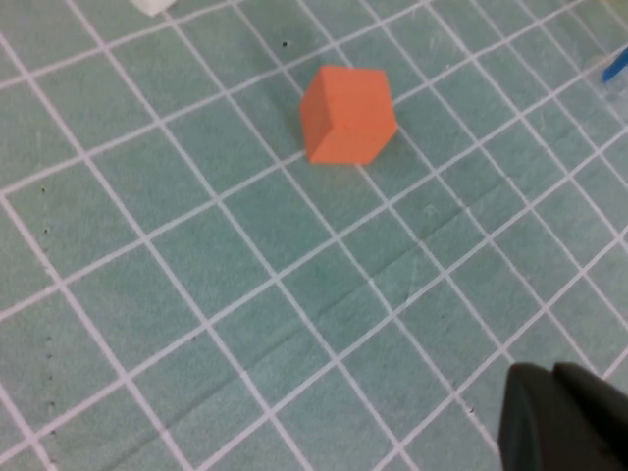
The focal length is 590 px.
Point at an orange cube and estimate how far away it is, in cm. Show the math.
Position in the image: (346, 114)
Edges: (348, 67), (348, 164)
Span in the image = 164 - 67 = 97 px
Actual span ≈ 5.1 cm
Distance from the camera = focal length * actual span / span in the image = 590 * 5.1 / 97 = 31.0 cm
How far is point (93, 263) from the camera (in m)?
0.26
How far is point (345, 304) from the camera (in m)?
0.30
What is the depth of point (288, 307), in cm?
28.5
